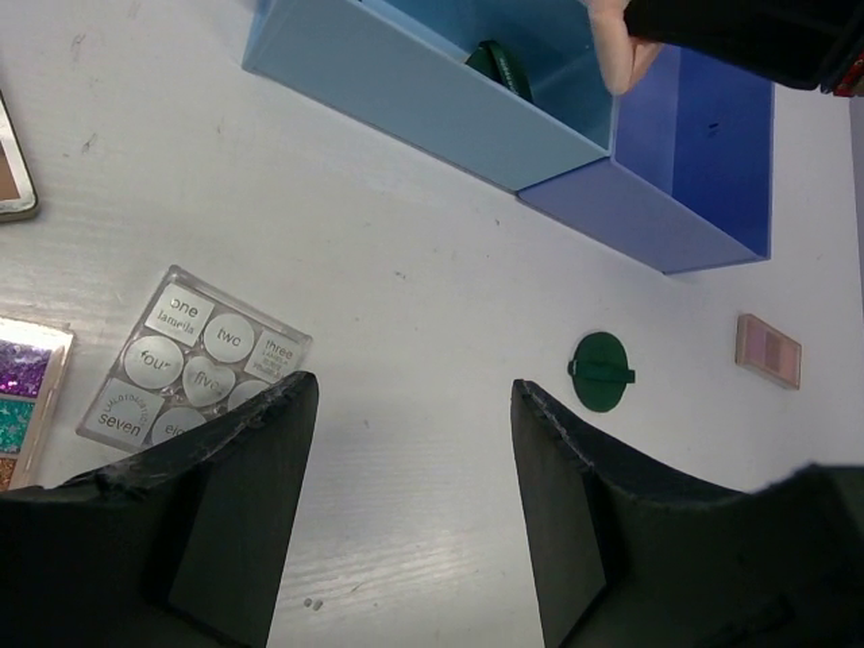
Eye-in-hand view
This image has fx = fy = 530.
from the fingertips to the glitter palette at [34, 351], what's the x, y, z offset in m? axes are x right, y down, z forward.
[-0.133, -0.009, 0.034]

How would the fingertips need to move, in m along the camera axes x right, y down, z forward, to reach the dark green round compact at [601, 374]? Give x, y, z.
[0.118, 0.014, 0.200]

